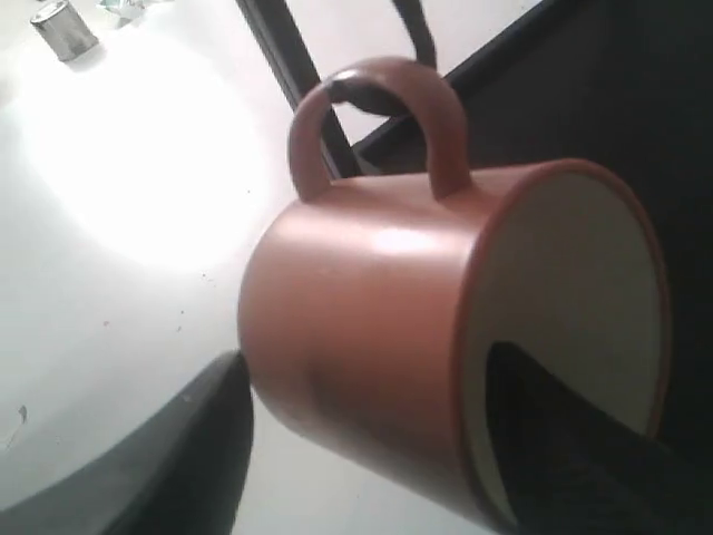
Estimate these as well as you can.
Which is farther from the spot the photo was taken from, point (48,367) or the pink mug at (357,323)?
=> point (48,367)
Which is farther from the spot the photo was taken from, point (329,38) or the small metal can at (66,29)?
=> the small metal can at (66,29)
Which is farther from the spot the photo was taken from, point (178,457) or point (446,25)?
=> point (446,25)
